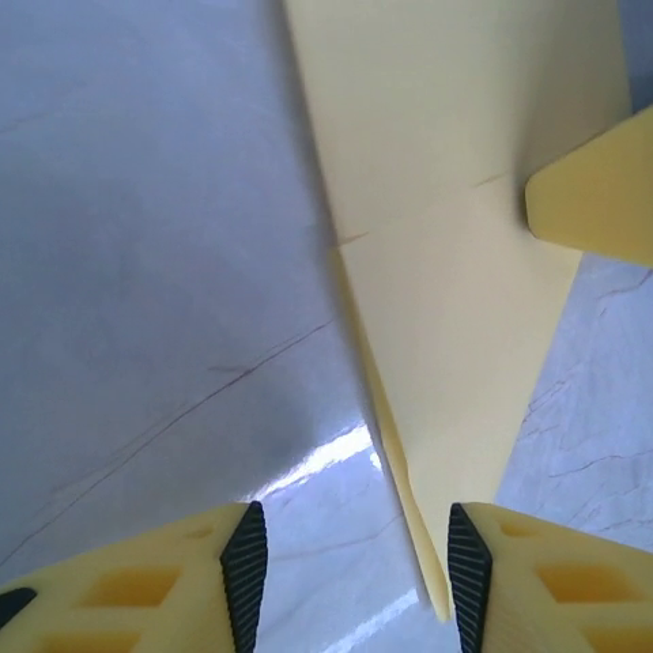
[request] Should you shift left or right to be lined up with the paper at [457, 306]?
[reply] Going by the photo, right.
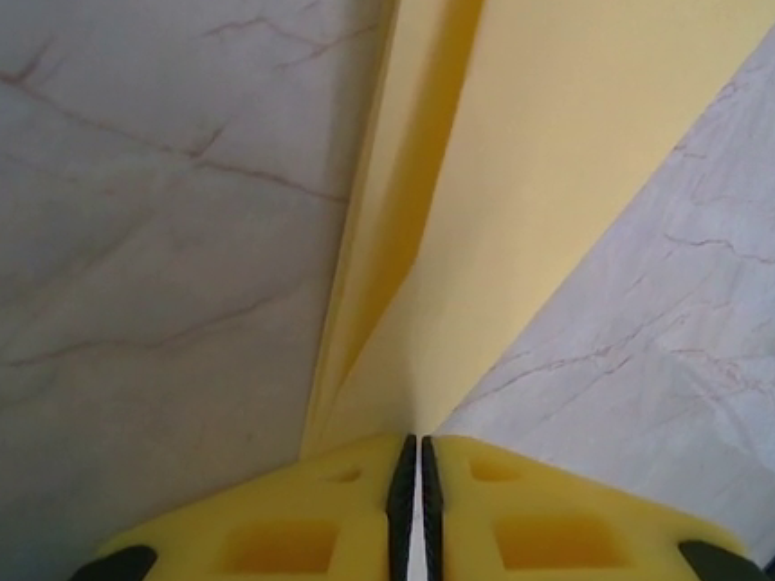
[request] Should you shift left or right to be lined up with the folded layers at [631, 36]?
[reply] Going by the photo, right.
